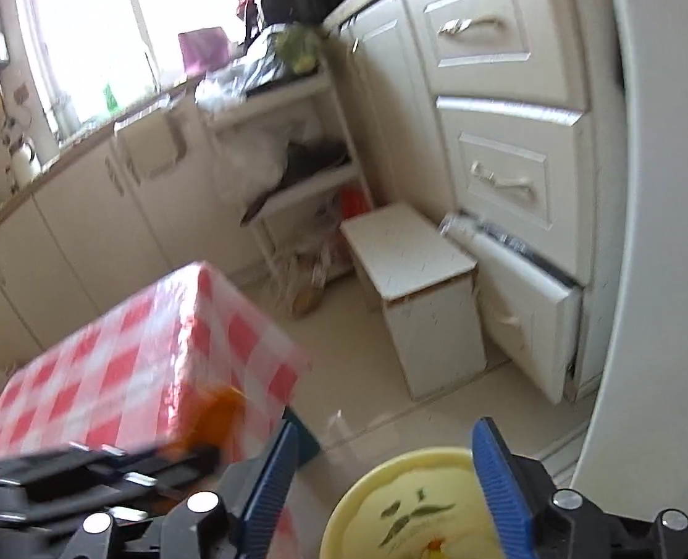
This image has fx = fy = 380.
The photo places the point at (407, 332) at a depth of 66 centimeters.
The distance from the camera to the point at (683, 456) is 14 centimeters.
Measured point to point, the point at (576, 260) and the point at (297, 178) are 79 centimeters apart.
A string stretched from the point at (415, 247) to the point at (527, 346) would measure 28 centimeters.
Relative to the camera, the point at (415, 247) sits at a depth of 71 centimeters.
The camera is separated from the point at (297, 178) by 103 centimeters.
In camera coordinates, the point at (564, 349) has a depth of 46 centimeters.
In this image, the depth of the point at (576, 260) is roughly 41 centimeters.
